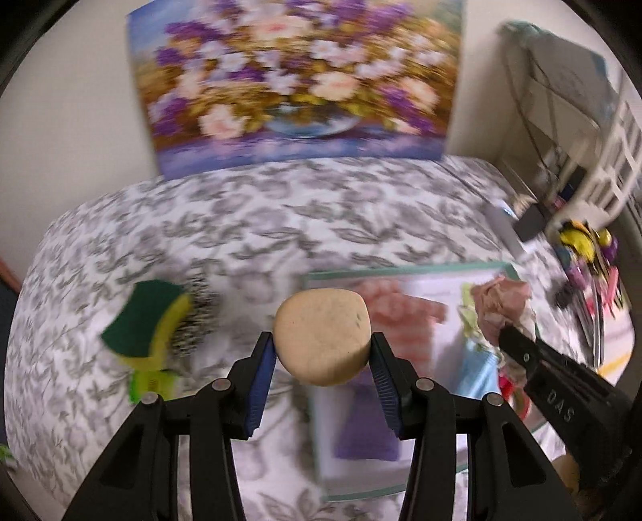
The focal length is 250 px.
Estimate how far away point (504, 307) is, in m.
0.140
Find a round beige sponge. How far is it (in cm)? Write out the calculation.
Position in the image: (322, 333)
Edges: (322, 288), (322, 386)
Size in pixels = 386 - 288 = 98 px
Actual size ≈ 4.6 cm
Depth = focal length × actual size / size in pixels = 250 × 4.6 / 98 = 11.7 cm
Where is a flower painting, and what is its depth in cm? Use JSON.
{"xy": [239, 82], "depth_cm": 29.7}
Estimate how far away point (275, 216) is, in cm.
34.6
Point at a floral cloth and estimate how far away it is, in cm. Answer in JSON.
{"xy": [250, 229], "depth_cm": 33.2}
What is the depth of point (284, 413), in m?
0.213
